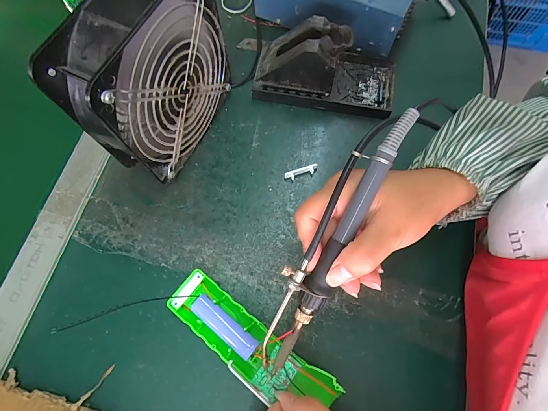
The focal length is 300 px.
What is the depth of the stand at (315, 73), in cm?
33.7
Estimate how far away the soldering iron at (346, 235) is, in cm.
20.9
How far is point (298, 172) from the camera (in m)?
0.322
